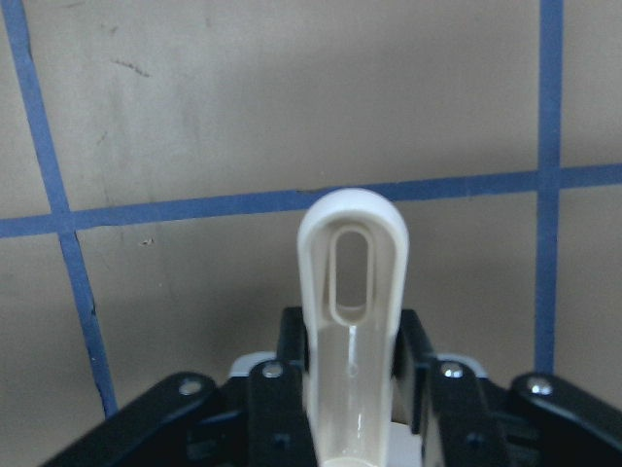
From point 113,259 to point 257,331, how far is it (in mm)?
81

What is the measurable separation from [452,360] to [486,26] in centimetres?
14.9

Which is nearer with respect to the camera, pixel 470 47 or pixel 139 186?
pixel 470 47

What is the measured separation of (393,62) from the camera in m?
0.20

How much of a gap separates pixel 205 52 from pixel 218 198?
0.219 feet

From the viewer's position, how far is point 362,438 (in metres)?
0.16

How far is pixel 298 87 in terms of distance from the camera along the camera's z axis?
0.20 m

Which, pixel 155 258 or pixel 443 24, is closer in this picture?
pixel 443 24

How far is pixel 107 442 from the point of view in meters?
0.09

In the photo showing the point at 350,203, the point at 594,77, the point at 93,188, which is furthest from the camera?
the point at 93,188

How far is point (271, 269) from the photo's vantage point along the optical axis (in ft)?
0.72

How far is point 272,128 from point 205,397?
0.451 feet

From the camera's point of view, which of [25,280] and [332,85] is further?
[25,280]

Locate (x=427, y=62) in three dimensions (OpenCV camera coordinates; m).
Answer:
(0.049, -0.074, 0.197)

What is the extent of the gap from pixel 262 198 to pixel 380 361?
3.88 inches

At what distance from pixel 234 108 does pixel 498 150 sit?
121 mm

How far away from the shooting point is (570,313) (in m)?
0.21

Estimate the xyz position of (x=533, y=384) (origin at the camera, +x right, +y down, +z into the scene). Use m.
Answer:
(0.051, 0.035, 0.104)

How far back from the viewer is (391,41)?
0.20 m

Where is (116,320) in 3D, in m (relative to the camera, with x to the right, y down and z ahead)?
(-0.103, 0.046, 0.233)

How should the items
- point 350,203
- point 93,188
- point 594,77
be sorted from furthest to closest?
1. point 93,188
2. point 594,77
3. point 350,203

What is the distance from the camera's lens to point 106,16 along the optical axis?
20.3cm

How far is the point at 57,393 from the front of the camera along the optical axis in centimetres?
24.5
